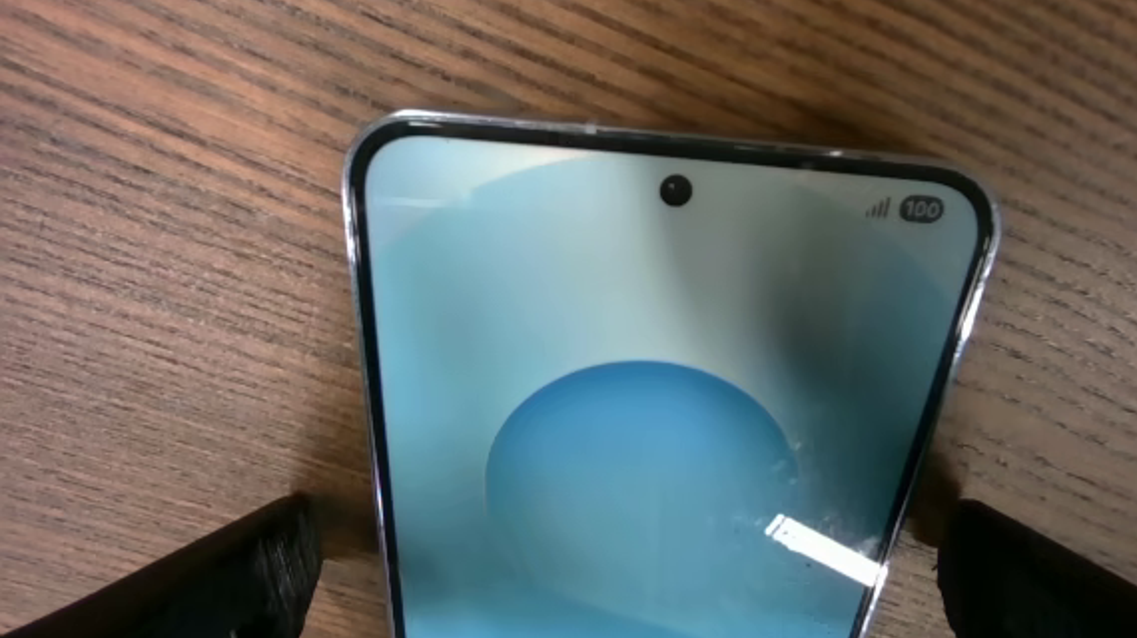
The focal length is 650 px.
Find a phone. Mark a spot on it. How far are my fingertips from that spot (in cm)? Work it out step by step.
Where the fingertips would meet: at (632, 531), depth ≈ 9.5 cm
Phone: at (667, 308), depth ≈ 7.9 cm
Ahead = object depth − fingertip depth = 7.9 − 9.5 = -1.6 cm
Right of the fingertips ≈ 0.4 cm
Down from the fingertips ≈ -3.3 cm
Total distance = √(ahead² + right² + down²) = √((-1.6)² + 0.4² + (-3.3)²) = 3.7 cm
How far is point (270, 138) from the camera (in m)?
0.074
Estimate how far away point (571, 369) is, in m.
0.082
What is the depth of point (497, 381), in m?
0.083
